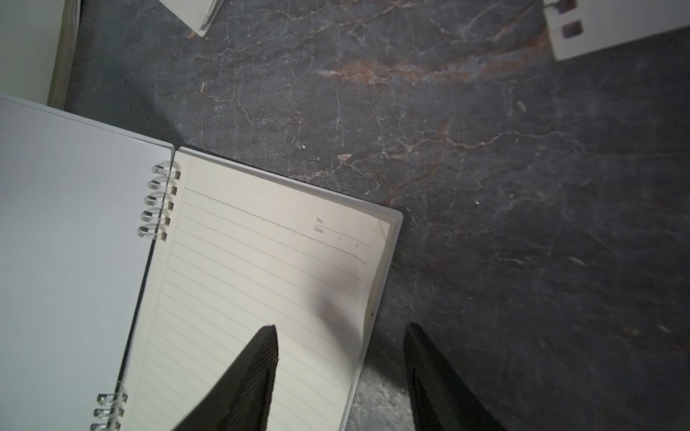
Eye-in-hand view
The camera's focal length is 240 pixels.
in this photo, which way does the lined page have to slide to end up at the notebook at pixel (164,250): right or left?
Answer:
left
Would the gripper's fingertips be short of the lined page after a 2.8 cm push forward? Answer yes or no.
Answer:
yes
